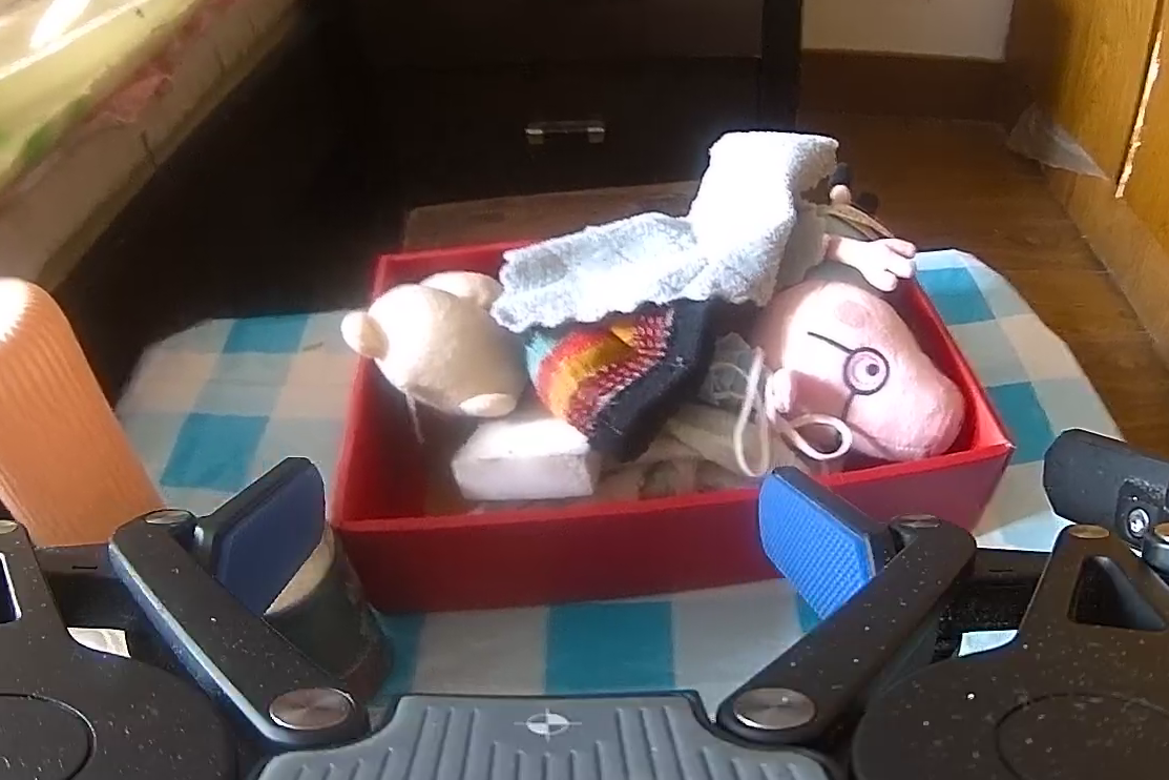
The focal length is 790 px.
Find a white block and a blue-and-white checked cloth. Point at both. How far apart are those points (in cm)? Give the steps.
White block: at (523, 465), depth ≈ 32.4 cm
Blue-and-white checked cloth: at (612, 649), depth ≈ 31.5 cm
Gap across the image ≈ 9.0 cm
Depth gap = 32.4 − 31.5 = 0.9 cm
Total distance = √(gap across the image² + depth gap²) = √(9.0² + 0.9²) = 9.0 cm
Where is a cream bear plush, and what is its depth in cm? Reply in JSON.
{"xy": [444, 349], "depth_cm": 35.4}
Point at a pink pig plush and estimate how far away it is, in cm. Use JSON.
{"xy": [875, 375], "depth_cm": 31.8}
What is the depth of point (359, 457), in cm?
33.0
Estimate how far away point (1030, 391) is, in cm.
39.2
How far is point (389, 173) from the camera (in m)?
0.979
